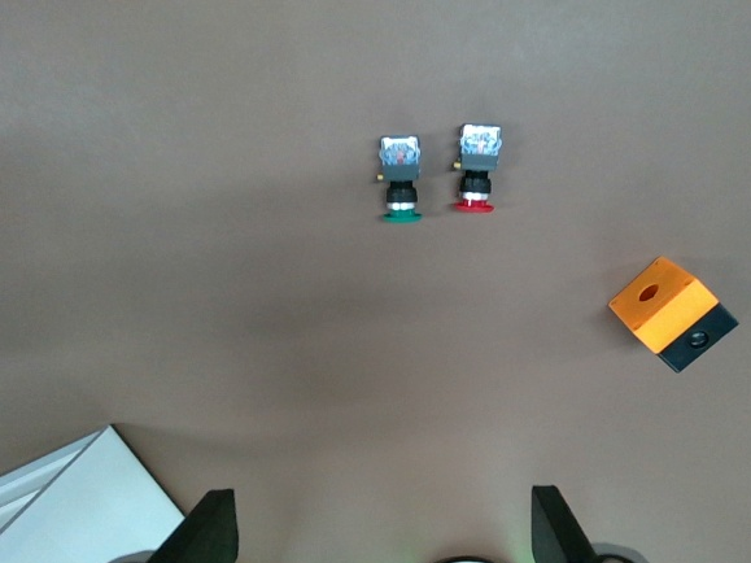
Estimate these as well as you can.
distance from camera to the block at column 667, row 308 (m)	0.45
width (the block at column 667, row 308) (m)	0.10
